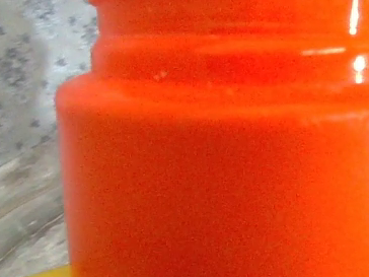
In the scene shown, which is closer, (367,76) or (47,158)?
(367,76)

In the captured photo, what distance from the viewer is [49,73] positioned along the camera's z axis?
0.531m

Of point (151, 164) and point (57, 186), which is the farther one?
point (57, 186)

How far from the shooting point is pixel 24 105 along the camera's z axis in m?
0.525

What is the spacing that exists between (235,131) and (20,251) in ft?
1.366

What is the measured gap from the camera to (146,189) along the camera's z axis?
0.159 ft

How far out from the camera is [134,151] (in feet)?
0.157

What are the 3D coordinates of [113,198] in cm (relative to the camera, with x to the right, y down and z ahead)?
(-0.9, 0.7, 5.1)

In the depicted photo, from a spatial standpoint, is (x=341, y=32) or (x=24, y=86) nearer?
(x=341, y=32)

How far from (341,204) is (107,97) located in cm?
3.1

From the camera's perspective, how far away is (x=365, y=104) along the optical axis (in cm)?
4.5

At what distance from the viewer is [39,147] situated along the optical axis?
0.532 metres

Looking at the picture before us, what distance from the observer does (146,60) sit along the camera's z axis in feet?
0.166

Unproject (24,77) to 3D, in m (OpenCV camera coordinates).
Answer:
(-0.192, -0.075, 0.510)

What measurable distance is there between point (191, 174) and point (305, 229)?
0.58 inches

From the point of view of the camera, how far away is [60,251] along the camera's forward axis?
40.7cm
